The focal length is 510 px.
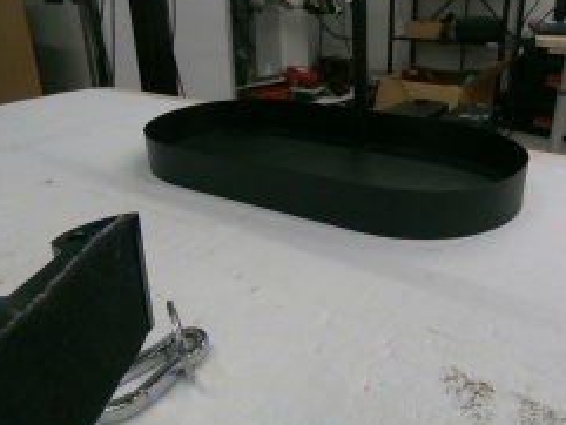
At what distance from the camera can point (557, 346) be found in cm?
19.4

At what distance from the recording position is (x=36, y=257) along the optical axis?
0.286 m

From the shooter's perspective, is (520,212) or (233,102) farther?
(233,102)

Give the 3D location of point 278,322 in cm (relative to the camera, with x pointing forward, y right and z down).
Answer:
(22.1, -0.1, 4.7)

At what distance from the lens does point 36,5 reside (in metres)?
2.207

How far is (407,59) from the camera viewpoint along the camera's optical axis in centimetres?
323.5

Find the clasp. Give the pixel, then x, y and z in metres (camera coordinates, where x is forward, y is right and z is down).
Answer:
[149, 369], at (0.198, -0.050, 0.059)

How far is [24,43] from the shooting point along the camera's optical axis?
1.989 metres

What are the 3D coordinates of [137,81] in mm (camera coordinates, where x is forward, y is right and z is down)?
(1660, -453, -415)

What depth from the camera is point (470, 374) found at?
184mm

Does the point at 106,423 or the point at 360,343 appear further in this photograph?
the point at 360,343

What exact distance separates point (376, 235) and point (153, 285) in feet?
0.403

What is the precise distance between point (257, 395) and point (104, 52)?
160.5 cm

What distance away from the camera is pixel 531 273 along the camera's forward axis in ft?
0.800

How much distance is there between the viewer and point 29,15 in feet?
7.404

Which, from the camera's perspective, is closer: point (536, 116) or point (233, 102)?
point (233, 102)

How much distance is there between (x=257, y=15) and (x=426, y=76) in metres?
1.037

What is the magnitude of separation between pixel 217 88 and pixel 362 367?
8.395ft
